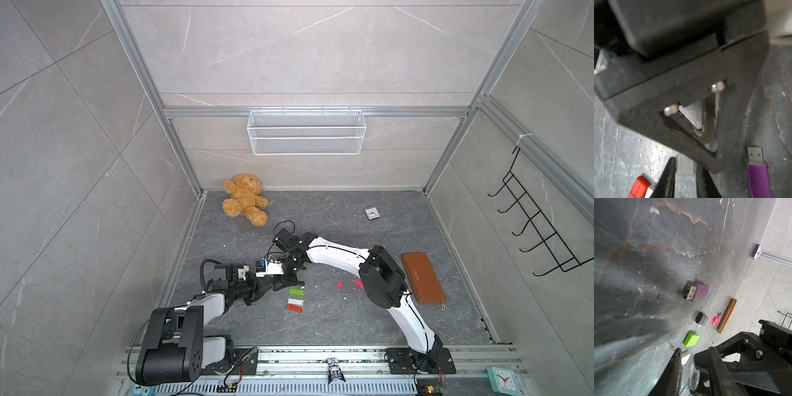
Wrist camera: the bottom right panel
What tool-frame translation puts the tip on the purple drive at (701, 292)? Use cm.
0.6 cm to the right / 3.4 cm up / 4.5 cm forward
